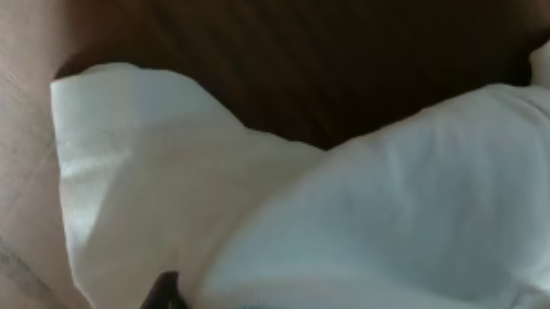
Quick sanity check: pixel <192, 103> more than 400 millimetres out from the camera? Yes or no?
no
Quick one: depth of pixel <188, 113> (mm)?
roughly 156 millimetres
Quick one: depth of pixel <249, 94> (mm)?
roughly 166 millimetres
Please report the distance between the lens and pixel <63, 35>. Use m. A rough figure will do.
roughly 0.14 metres
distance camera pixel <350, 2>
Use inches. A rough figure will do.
roughly 7 inches
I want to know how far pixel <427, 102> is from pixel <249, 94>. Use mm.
roughly 57 millimetres
